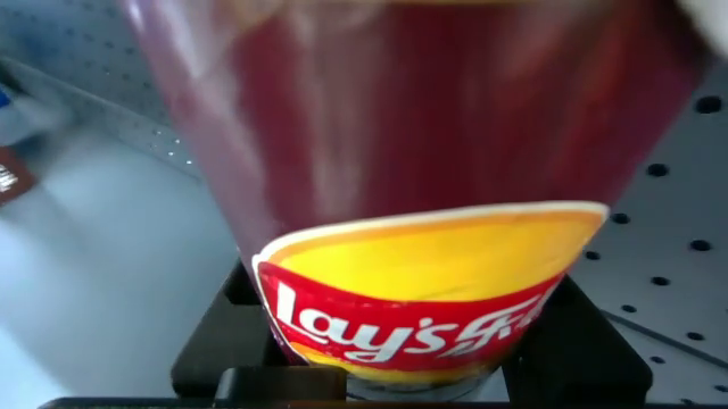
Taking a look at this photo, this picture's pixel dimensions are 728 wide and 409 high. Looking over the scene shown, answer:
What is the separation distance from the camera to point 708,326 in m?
0.155

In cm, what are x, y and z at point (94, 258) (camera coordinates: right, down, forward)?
(-23.0, 4.7, 31.8)

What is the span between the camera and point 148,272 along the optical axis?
0.305 metres

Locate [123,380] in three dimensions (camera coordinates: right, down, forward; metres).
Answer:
(-0.160, 0.118, 0.247)

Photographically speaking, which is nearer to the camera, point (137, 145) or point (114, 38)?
point (114, 38)

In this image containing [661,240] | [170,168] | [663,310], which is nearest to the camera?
[661,240]

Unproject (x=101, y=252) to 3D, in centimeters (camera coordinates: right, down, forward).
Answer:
(-22.6, 4.2, 32.0)

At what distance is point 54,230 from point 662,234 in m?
0.442

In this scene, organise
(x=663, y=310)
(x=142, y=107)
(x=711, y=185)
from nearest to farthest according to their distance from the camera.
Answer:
(x=711, y=185) → (x=663, y=310) → (x=142, y=107)

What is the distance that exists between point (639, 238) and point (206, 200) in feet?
1.037

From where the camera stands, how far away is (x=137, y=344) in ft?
0.869

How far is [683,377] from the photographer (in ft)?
0.596

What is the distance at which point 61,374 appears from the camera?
253mm

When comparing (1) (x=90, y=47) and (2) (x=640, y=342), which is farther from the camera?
(1) (x=90, y=47)

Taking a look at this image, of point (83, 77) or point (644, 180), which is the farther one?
point (83, 77)

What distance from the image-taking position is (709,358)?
16.7cm

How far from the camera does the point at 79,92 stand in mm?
345

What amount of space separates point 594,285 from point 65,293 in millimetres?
371

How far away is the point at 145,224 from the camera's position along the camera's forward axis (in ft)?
1.091

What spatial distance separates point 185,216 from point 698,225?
0.341m

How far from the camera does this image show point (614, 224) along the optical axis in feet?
0.474

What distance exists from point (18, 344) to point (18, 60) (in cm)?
28.3

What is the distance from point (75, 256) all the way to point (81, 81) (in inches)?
6.02
